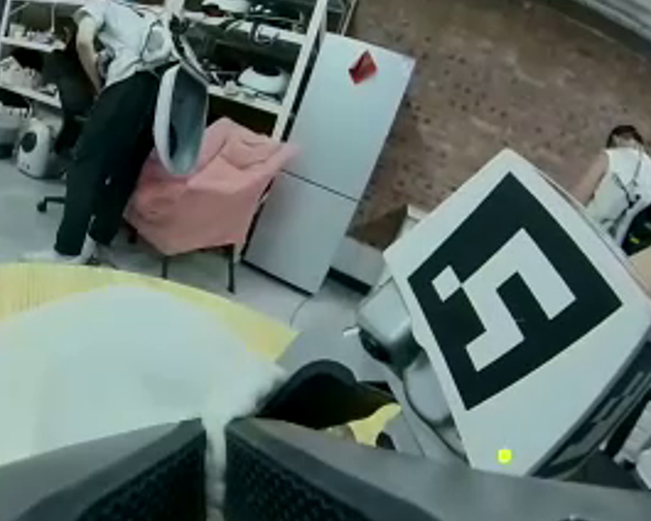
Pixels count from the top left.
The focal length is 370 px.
Where along the depth axis is point (475, 30), counting from the camera?

2.5 metres

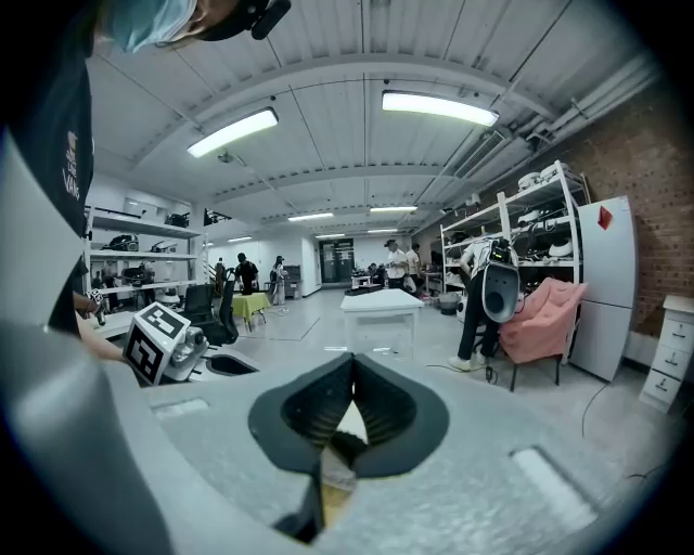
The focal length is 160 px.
Where along the depth axis is point (419, 128), counting from the camera?

1.8 metres

